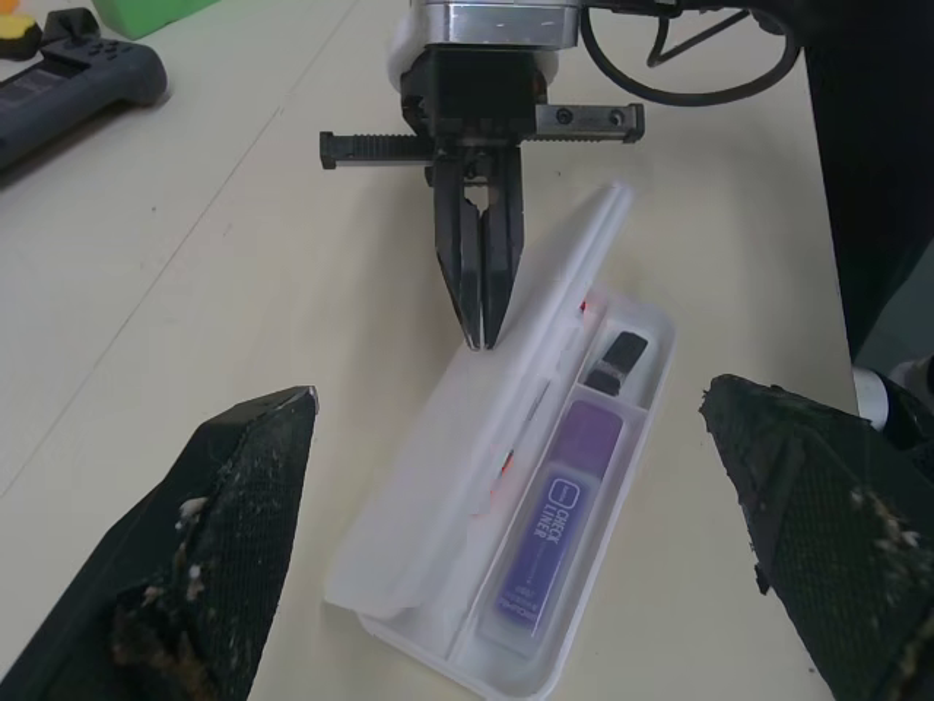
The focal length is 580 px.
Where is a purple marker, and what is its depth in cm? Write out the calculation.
Location: (575, 466)
Edges: (505, 646), (600, 407)
Apparent size = √((600 - 505)² + (646 - 407)²) = 257 px
Actual size ≈ 10.9 cm
Distance = focal length · actual size / apparent size = 580 · 10.9 / 257 = 24.6 cm
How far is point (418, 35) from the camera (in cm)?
17.7
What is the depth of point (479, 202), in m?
0.23
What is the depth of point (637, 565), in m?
0.23
